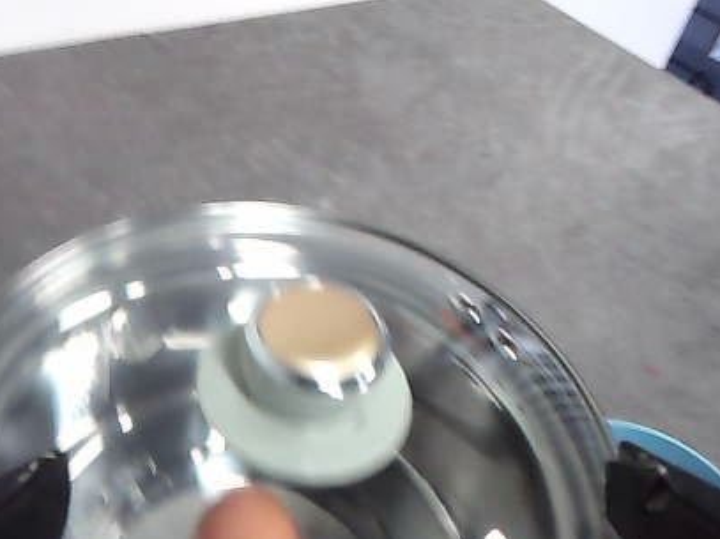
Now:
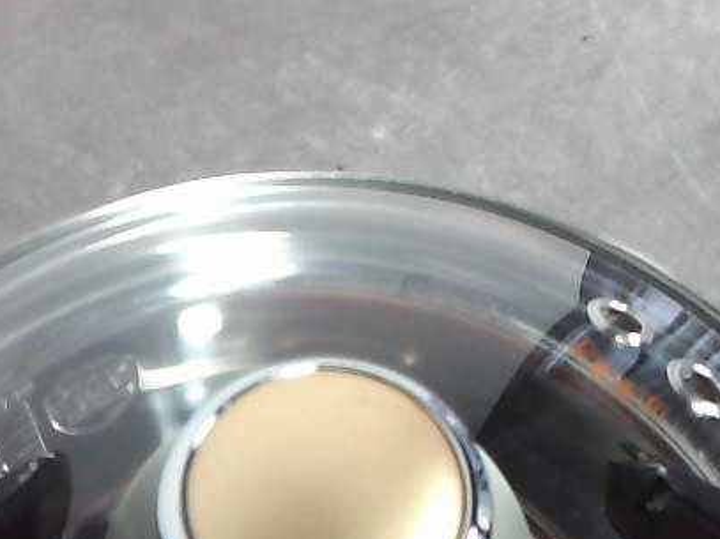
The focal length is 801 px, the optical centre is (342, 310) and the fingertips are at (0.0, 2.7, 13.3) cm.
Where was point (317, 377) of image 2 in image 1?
[316, 292]
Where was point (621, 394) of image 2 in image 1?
[467, 358]
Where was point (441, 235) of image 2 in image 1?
[371, 258]
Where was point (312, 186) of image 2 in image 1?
[295, 217]
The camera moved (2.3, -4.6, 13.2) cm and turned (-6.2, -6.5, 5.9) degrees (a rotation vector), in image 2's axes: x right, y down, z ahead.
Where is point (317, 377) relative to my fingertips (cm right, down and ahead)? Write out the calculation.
In image 1: (316, 292)
Lens distortion: small
With the camera's turn undone = (316, 292) rotated by (6.2, 6.5, -5.9) degrees = (401, 203)
Parallax in y = 203 - 377 = -174 px
Pixels from centre = 203 - 310 = -107 px
Depth = (focal length * move down - pixels from centre * move ahead) / parallax = (801 * (-4.6) - (-107) * 13.2) / (-174) = (-3684.6 - (-1412.4)) / (-174) = -2272.2 / (-174) = 13.1 cm
Right of the camera = (x - centre x) * depth / focal length = (317 - 342) * 13.1 / 801 = -0.4 cm
Down from the camera = (y - centre y) * depth / focal length = (377 - 310) * 13.1 / 801 = 1.1 cm
From the fingertips = (right, down, depth) - fingertips = (-0.4, 1.1, 13.1) - (0.0, 2.7, 13.3) = (-0.4, -1.6, -0.2) cm
Is that point where the fingertips would close? maybe
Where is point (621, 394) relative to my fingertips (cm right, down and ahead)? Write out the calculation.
In image 1: (467, 358)
Lens distortion: small
With the camera's turn undone = (467, 358) rotated by (6.2, 6.5, -5.9) degrees = (562, 253)
Parallax in y = 253 - 394 = -141 px
Pixels from centre = 253 - 310 = -57 px
Depth = (focal length * move down - pixels from centre * move ahead) / parallax = (801 * (-4.6) - (-57) * 13.2) / (-141) = (-3684.6 - (-752.4)) / (-141) = -2932.2 / (-141) = 20.8 cm
Right of the camera = (x - centre x) * depth / focal length = (621 - 342) * 20.8 / 801 = 7.2 cm
Down from the camera = (y - centre y) * depth / focal length = (394 - 310) * 20.8 / 801 = 2.2 cm
From the fingertips = (right, down, depth) - fingertips = (7.2, 2.2, 20.8) - (0.0, 2.7, 13.3) = (7.2, -0.5, 7.5) cm
Is that point where the fingertips would close? no
